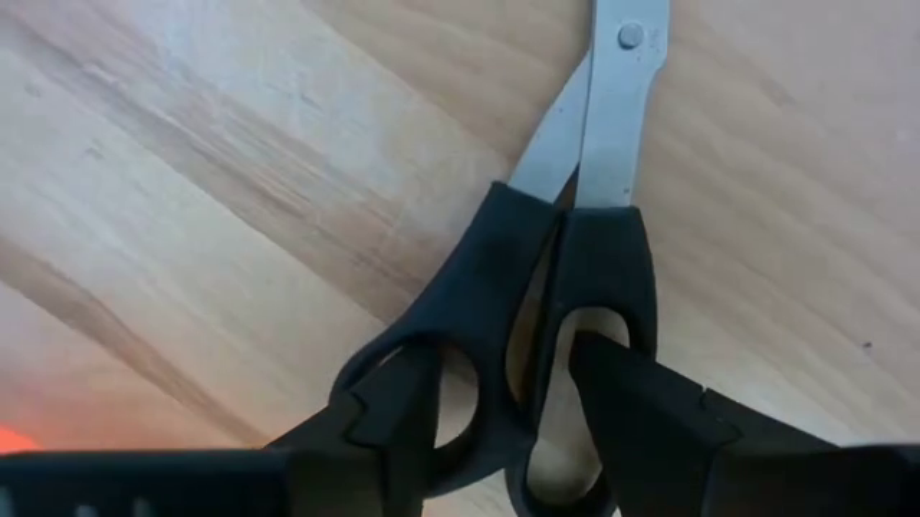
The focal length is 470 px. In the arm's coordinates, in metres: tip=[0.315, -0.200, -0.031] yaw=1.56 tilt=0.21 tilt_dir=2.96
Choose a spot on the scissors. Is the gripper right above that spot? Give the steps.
Scissors: pixel (577, 246)
Going straight down, the gripper lands at: (506, 344)
Gap right in the image ≈ 0.011 m
Gap up in the image ≈ 0.025 m
Image right, in the arm's axes = (cos(yaw), sin(yaw)) = (cos(1.56), sin(1.56)) = (0.011, 1.000)
Image up, in the arm's axes = (-sin(yaw), cos(yaw)) = (-1.000, 0.011)
Move = gap right · image right + gap up · image up = 0.011 · (0.011, 1.000) + 0.025 · (-1.000, 0.011) = (-0.025, 0.011) m
Goal = tip + move = (0.315, -0.200) + (-0.025, 0.011) = (0.290, -0.189) m
Length of the move = √((-0.025)² + 0.011²) = 0.027 m
Lined up (within 0.02 m)? 0.027 ≥ 0.02, so no
